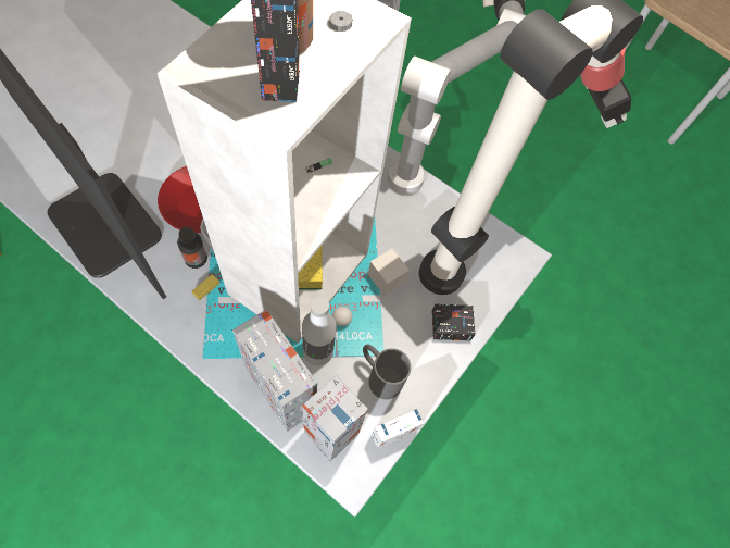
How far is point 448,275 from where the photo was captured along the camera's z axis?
1.18 meters

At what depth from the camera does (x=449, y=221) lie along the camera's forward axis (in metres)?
1.05

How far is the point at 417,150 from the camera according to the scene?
3.934 feet

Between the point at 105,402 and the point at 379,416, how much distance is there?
116.6 cm

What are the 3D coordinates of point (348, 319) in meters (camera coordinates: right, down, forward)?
(-0.033, 0.088, 1.139)

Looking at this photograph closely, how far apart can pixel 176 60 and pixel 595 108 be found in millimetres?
2326

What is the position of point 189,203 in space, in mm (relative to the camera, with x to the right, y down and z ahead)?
(-383, -153, 1256)

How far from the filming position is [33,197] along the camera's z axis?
1239 mm

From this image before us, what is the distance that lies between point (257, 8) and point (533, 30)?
33.2 centimetres

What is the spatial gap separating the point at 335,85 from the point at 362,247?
586 millimetres

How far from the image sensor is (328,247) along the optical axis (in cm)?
123.1

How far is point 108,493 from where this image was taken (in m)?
1.74

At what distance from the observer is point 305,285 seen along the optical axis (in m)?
1.16

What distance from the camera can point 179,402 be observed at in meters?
1.88

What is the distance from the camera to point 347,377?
1.12 metres

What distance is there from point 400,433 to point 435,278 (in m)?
0.33

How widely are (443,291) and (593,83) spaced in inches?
18.67

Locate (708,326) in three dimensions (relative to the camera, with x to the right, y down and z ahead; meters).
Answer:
(1.226, 0.189, 2.160)
